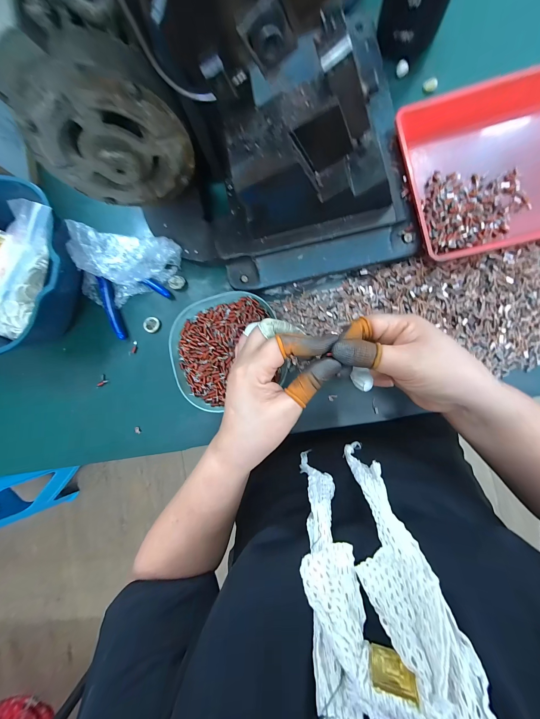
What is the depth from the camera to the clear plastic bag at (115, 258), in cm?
30.9
